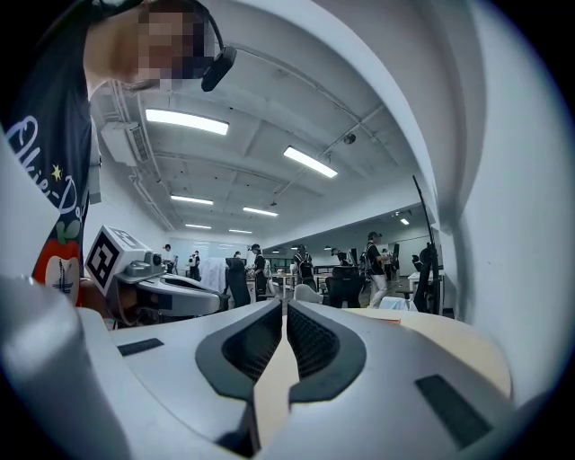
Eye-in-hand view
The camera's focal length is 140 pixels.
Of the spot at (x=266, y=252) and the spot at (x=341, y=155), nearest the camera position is the spot at (x=341, y=155).
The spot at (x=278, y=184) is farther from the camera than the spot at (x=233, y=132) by 203 cm.
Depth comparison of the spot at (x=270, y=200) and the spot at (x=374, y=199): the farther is the spot at (x=270, y=200).
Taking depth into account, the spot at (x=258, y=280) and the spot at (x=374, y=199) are 339 cm apart.
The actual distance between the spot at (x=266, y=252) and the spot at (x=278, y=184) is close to 286 cm.
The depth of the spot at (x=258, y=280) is 267 cm.
